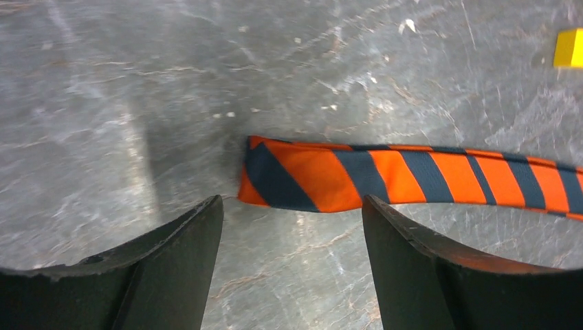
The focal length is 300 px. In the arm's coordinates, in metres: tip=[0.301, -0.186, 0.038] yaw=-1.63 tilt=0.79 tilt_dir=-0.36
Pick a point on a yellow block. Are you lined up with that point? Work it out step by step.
Yellow block: at (569, 40)
Where the gripper would land if lowered vertically: (282, 194)
Gap right in the picture ≈ 0.218 m
Gap up in the picture ≈ 0.098 m
Picture right, in the arm's axes = (cos(yaw), sin(yaw)) = (cos(-1.63), sin(-1.63)) = (-0.059, -0.998)
Picture up, in the arm's axes = (-sin(yaw), cos(yaw)) = (0.998, -0.059)
Move = gap right · picture right + gap up · picture up = 0.218 · (-0.059, -0.998) + 0.098 · (0.998, -0.059) = (0.085, -0.223) m
Target = tip + move = (0.301, -0.186) + (0.085, -0.223) = (0.386, -0.409) m
Distance to move = √(0.085² + (-0.223)²) = 0.239 m
Lined up (within 0.02 m)? 0.239 ≥ 0.02, so no
